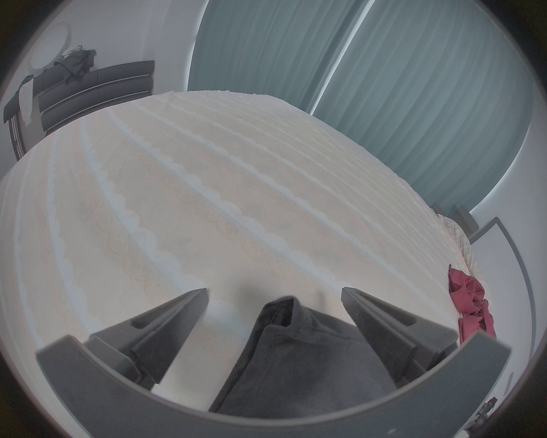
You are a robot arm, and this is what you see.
What is the distance between the surface at 273,303 and the surface at 202,203, measured point to point? [cm]

11.1

Let me know the depth of the surface at 387,261. [cm]

18.2

From the camera, how far is the surface at 314,99? [cm]

96.8

Say the depth of the surface at 188,147. [cm]

18.5

Tell me the distance between the camera and the surface at 156,259. [cm]

9.1

